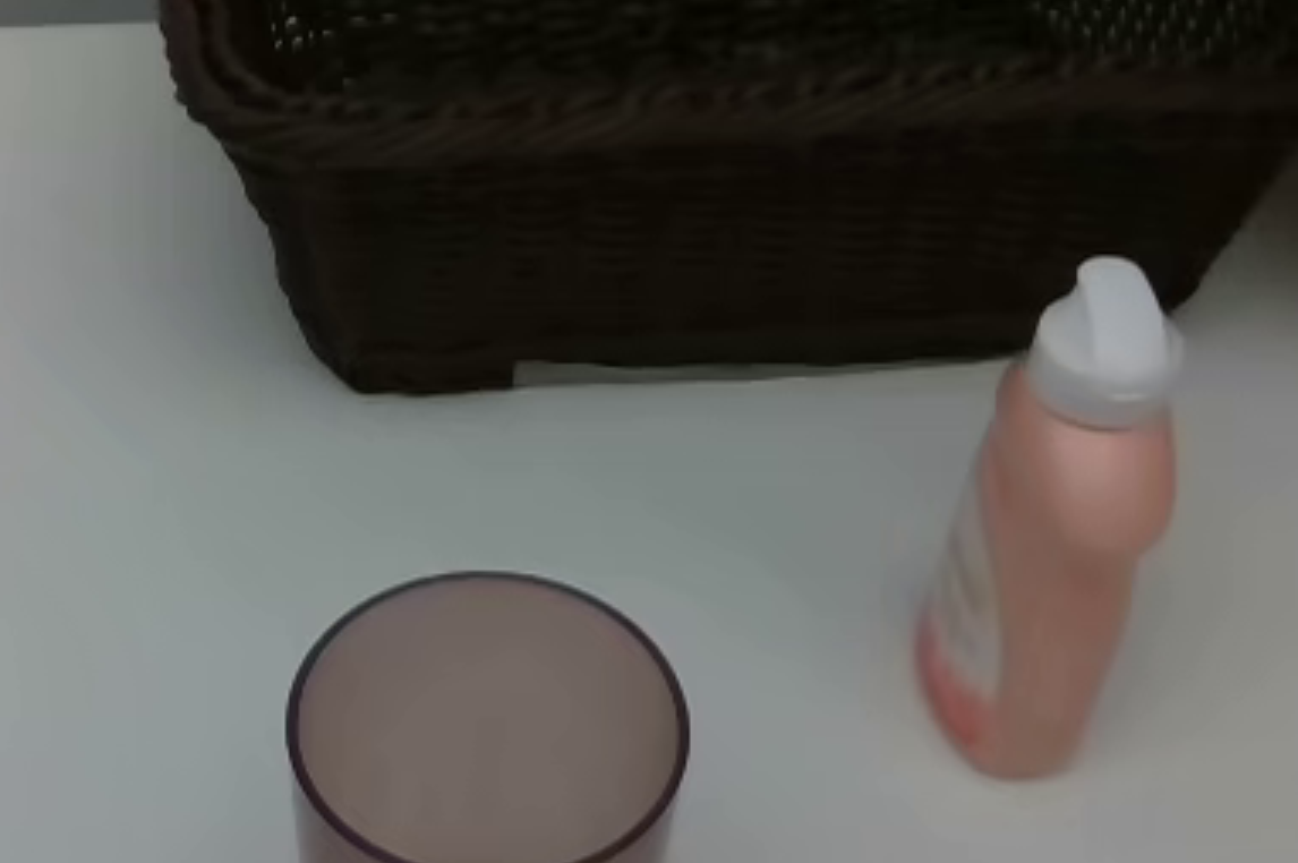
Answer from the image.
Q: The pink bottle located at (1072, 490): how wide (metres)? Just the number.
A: 0.041
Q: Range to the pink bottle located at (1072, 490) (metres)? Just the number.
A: 0.414
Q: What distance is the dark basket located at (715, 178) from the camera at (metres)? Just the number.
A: 0.491
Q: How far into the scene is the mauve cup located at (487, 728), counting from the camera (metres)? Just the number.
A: 0.399
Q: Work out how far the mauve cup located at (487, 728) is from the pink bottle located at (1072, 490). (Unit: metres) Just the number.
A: 0.127
